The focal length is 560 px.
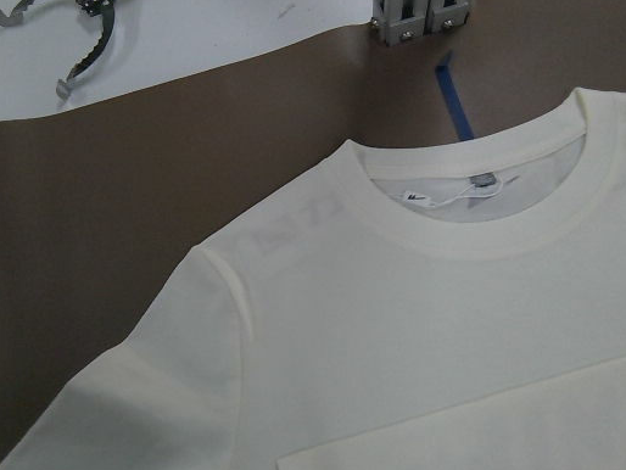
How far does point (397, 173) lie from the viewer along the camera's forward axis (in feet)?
1.315

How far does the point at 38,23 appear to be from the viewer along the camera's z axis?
0.628 meters

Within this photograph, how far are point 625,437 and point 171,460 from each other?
266 millimetres

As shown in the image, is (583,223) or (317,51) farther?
(317,51)

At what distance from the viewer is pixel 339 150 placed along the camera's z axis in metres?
0.409

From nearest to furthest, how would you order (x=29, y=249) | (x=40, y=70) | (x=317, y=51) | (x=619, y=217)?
(x=619, y=217), (x=29, y=249), (x=317, y=51), (x=40, y=70)

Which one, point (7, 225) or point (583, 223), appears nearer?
point (583, 223)

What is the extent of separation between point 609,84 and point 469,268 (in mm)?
176

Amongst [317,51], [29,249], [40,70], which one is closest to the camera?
[29,249]

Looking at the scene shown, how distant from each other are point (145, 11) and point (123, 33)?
0.118 feet

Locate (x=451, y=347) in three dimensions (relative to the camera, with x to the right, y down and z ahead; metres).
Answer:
(0.085, 0.070, 0.352)

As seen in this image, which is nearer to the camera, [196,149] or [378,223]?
[378,223]

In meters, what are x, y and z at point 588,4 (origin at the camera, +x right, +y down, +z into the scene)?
(0.211, -0.177, 0.441)

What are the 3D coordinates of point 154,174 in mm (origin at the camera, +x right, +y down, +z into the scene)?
(-120, -45, 420)

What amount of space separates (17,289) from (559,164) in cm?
38.9

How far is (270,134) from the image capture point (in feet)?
1.387

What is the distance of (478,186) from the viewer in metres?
0.391

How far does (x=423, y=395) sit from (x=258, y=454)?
10.6 centimetres

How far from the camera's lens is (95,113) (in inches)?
17.52

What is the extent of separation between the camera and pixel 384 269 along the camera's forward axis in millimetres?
376

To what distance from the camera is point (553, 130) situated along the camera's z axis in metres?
0.403

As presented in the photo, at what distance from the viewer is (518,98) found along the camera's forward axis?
416 millimetres

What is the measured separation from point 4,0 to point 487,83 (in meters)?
0.565
